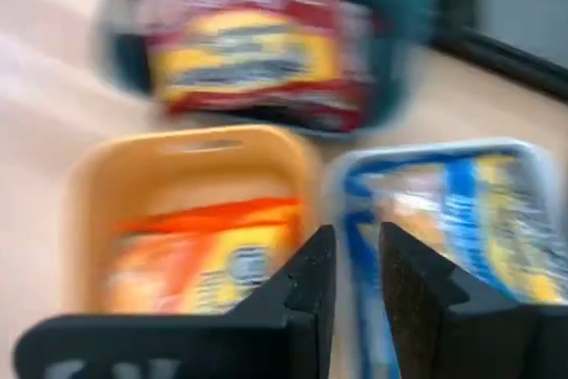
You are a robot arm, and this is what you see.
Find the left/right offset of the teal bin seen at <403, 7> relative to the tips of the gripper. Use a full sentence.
To be in line with the teal bin seen at <403, 7>, the fingertips should slide 5.1cm right.
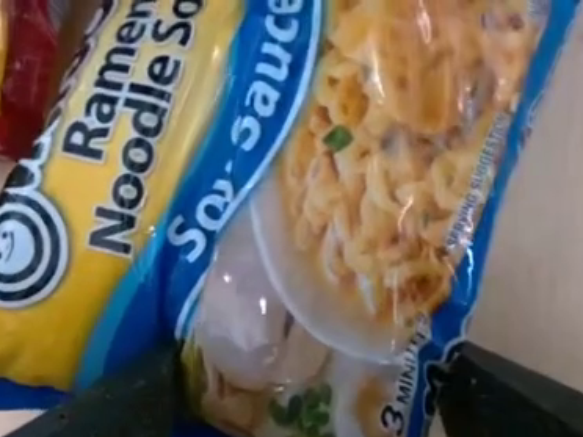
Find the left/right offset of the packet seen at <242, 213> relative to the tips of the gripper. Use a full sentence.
To be in line with the packet seen at <242, 213>, the fingertips should slide 1.3cm left.
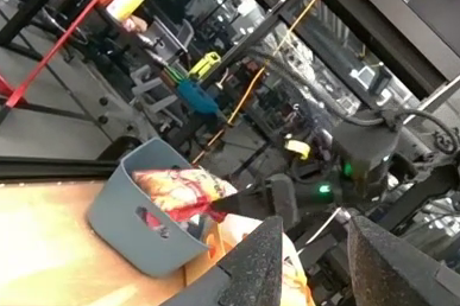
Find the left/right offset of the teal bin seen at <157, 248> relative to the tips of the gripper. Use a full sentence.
To be in line with the teal bin seen at <157, 248>, the fingertips should slide 14.9cm left.
